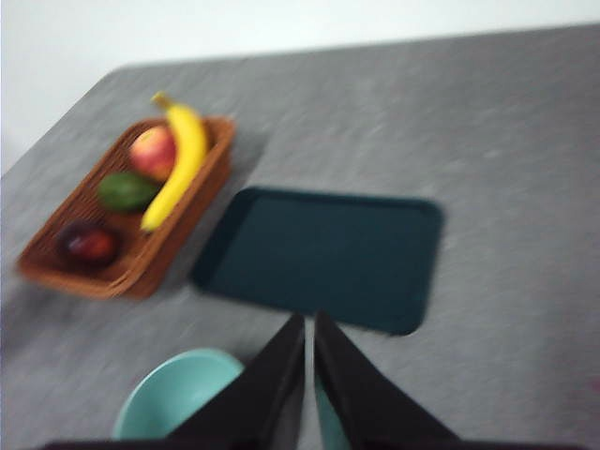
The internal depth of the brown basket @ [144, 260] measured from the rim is 52 mm.
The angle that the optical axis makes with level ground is 47°.
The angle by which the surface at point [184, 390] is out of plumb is 32°.
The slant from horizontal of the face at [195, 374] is 71°.
